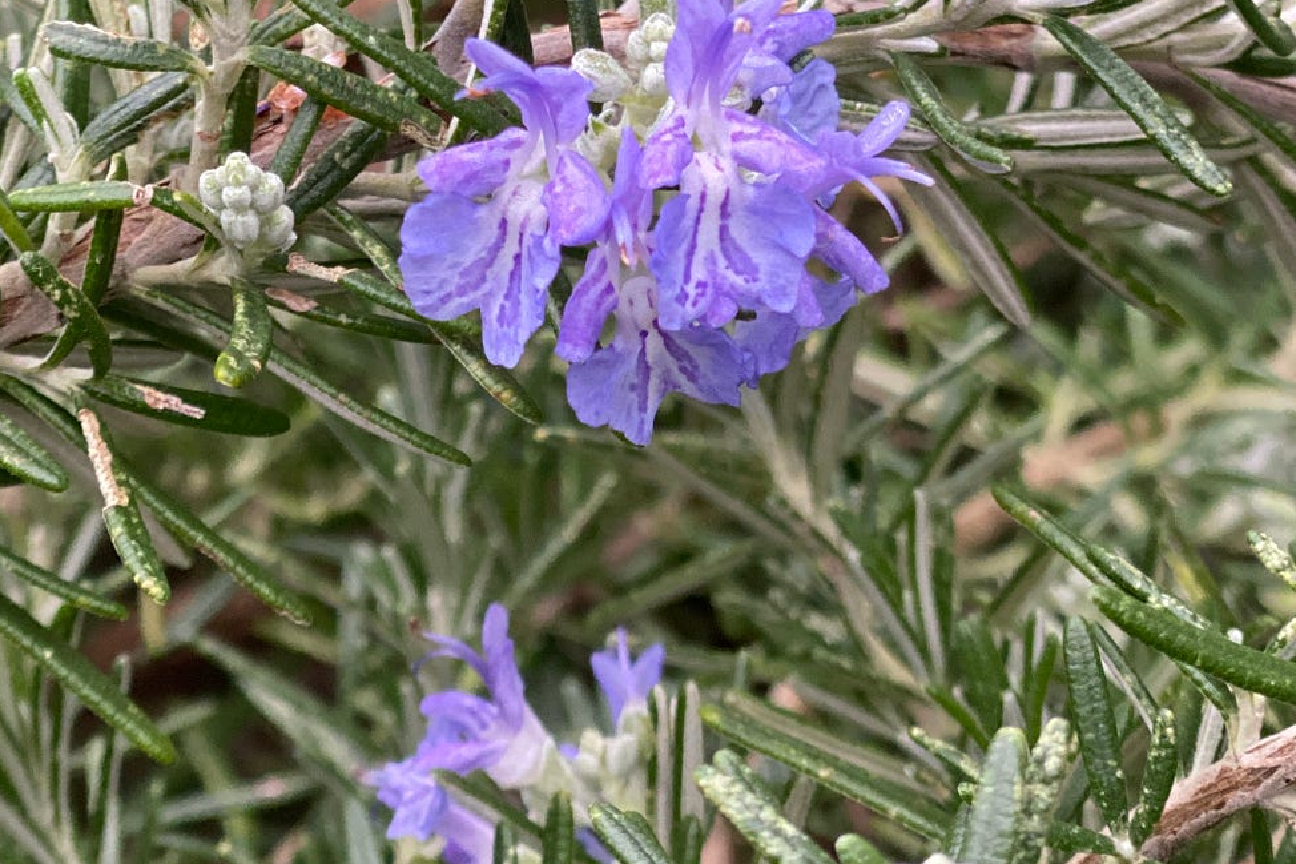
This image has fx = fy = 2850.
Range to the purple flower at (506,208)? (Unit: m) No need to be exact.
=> ~0.17 m
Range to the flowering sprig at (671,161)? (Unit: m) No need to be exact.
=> ~0.16 m
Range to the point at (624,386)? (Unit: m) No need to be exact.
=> ~0.17 m
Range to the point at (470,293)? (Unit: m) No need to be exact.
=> ~0.17 m
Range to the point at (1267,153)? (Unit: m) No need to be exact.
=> ~0.20 m
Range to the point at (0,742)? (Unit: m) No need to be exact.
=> ~0.23 m
